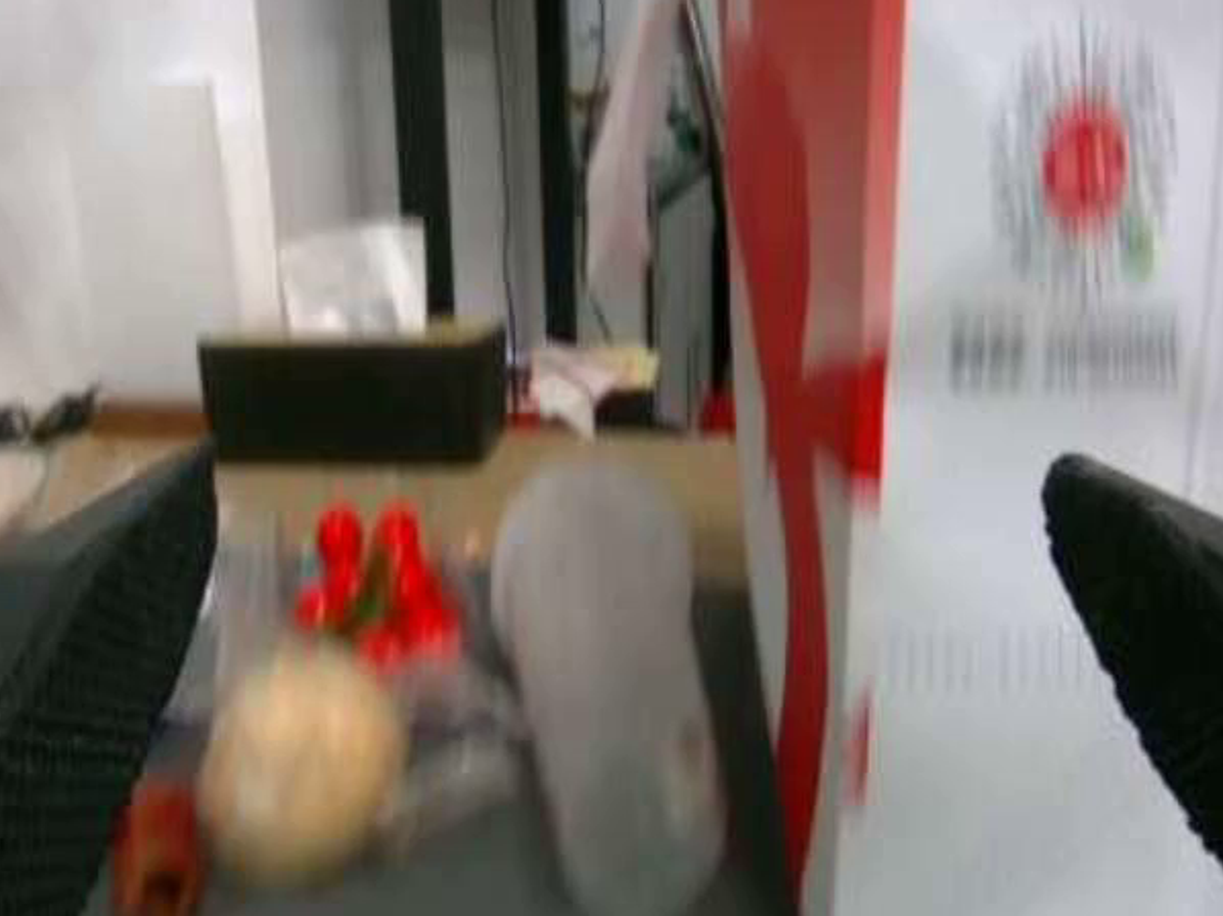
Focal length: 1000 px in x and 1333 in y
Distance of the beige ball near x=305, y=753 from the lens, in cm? 36.3 centimetres
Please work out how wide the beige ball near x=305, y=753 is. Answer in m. 0.065 metres
